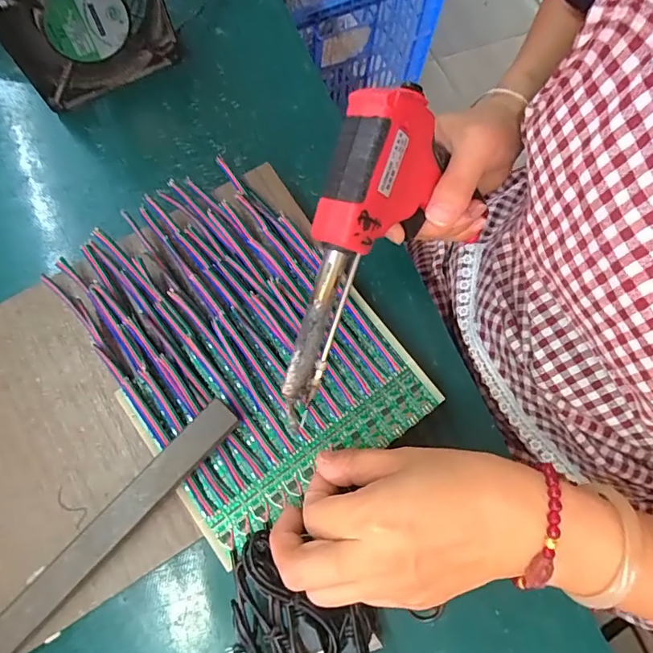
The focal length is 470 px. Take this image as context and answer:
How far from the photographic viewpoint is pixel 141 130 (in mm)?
397

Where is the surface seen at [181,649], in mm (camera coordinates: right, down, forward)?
(-89, 198, 290)

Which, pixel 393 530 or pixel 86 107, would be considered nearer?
pixel 393 530

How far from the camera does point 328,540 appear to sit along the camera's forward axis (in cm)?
24.2

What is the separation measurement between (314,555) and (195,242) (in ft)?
0.680

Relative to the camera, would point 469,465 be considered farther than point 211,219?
No

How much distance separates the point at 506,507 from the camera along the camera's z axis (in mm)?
230

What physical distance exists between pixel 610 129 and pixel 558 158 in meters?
0.034

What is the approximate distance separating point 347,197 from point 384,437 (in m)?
0.148

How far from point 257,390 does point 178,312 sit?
73 millimetres

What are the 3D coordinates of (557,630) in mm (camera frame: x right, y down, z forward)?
(141, 186, 290)

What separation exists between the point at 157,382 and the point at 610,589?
0.271m

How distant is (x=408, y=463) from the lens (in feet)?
0.822

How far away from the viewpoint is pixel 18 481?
286mm

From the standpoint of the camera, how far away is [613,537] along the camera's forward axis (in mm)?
230

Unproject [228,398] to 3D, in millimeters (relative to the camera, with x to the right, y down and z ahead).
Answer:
(-62, 46, 301)

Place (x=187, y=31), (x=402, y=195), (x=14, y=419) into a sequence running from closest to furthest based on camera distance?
(x=402, y=195), (x=14, y=419), (x=187, y=31)

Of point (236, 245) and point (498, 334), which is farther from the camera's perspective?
point (498, 334)

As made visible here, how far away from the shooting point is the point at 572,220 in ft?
0.816

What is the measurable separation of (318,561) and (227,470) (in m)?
0.086

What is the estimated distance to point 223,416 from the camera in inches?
11.09

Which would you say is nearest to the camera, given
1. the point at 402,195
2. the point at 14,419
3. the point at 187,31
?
the point at 402,195

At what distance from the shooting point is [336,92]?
3.397 ft
